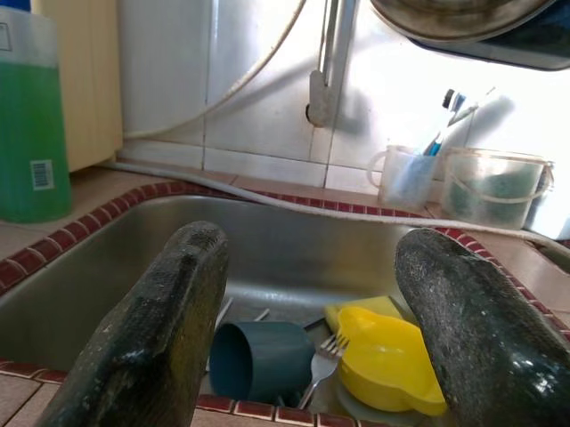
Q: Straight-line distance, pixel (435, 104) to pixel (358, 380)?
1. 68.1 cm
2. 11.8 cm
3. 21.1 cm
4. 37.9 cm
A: 4.
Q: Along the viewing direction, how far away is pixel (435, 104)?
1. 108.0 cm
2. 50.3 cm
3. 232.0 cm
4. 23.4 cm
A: 2.
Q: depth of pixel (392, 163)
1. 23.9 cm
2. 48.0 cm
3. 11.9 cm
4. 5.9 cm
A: 2.
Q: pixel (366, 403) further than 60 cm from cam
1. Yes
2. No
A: 2.
